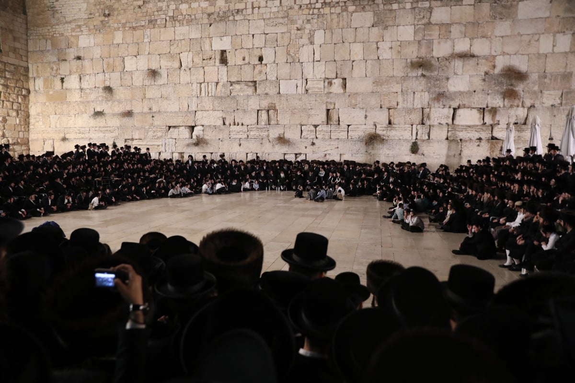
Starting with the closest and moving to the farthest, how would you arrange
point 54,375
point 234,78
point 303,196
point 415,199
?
point 54,375
point 415,199
point 303,196
point 234,78

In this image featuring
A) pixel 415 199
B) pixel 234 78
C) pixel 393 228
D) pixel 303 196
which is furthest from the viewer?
pixel 234 78

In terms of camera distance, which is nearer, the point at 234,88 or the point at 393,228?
the point at 393,228

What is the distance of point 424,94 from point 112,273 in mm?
16813

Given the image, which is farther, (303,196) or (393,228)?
(303,196)

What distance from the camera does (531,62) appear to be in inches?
589

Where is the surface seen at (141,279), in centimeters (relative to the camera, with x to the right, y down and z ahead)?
(-65, 40, 162)

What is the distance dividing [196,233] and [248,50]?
43.0 feet

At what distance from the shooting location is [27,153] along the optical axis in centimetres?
2027

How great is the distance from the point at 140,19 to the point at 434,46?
14.7m

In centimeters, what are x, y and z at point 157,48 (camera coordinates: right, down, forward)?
(-677, -748, 1883)

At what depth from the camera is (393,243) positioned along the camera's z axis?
7.02 meters

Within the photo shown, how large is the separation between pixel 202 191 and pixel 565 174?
1259 centimetres

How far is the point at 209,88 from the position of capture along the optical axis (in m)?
18.5

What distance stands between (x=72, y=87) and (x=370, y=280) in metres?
22.3

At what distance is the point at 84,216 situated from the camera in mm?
9688

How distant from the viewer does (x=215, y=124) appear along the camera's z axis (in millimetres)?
18578

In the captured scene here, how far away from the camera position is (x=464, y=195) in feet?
34.1

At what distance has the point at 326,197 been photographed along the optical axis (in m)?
13.6

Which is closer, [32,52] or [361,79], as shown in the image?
[361,79]

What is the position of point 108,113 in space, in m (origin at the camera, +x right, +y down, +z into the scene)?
(-9.78, -4.26, 19.64)

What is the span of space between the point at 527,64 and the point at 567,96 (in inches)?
79.8

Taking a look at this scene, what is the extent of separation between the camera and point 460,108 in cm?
1580
